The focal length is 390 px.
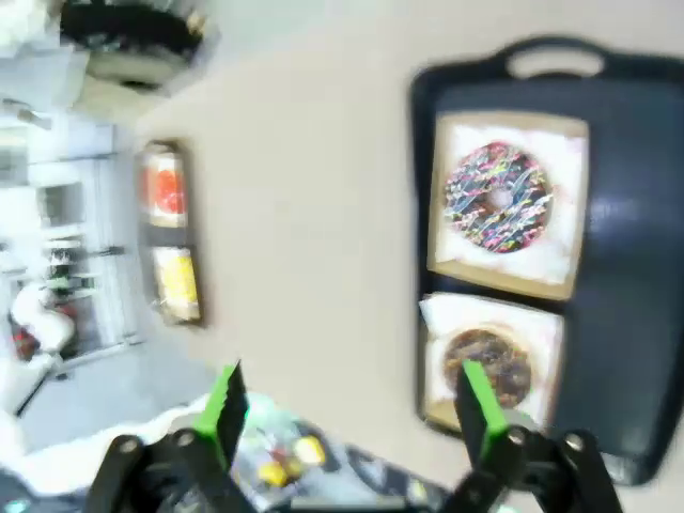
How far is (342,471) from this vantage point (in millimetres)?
813

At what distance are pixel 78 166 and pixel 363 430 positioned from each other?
12.238ft

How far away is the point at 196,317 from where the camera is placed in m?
0.744

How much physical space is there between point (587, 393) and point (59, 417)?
464.3cm

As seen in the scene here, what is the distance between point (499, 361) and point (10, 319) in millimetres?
3950

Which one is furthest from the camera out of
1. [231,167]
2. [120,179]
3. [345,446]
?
[120,179]

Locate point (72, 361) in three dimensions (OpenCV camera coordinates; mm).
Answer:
(-2849, 1018, 3293)

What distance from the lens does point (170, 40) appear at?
1.867 metres

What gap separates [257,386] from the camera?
70.1cm

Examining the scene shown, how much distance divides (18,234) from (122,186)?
114.5cm

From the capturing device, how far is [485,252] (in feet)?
1.074

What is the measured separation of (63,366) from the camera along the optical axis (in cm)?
322.5

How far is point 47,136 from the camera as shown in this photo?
105.92 inches

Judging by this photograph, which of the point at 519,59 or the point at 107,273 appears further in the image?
the point at 107,273

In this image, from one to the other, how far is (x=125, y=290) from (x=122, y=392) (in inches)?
48.27

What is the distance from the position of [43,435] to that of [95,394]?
0.842 meters

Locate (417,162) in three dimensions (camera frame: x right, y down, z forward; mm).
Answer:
(73, -100, 366)

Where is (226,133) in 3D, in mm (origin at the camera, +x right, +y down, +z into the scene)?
(-194, -219, 600)

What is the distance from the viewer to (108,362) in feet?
11.901

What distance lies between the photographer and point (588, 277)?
0.294 metres

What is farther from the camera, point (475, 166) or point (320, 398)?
point (320, 398)

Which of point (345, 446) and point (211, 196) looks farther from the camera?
point (345, 446)

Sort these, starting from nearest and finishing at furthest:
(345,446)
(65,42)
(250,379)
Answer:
(250,379) < (345,446) < (65,42)
